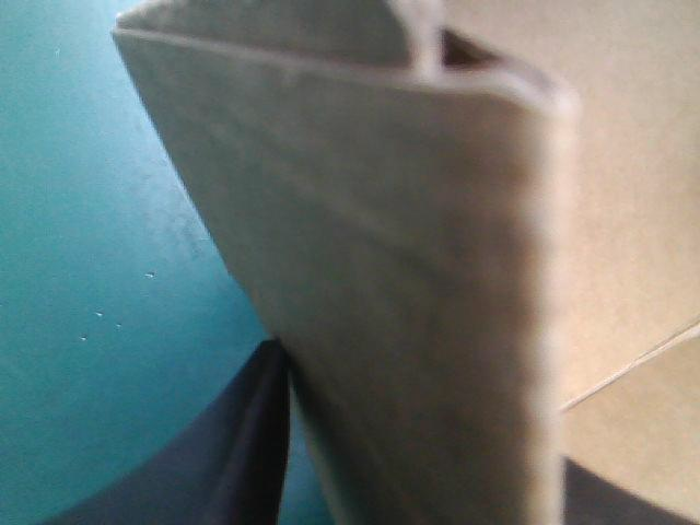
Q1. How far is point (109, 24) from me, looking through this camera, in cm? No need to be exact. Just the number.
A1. 27

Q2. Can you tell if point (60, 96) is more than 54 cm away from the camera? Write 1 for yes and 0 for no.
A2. 0

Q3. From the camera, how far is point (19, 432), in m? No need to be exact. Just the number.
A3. 0.26

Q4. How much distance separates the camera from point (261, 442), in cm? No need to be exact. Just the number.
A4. 9

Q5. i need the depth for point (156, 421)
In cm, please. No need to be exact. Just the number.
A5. 27

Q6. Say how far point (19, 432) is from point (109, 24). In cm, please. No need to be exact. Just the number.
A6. 20

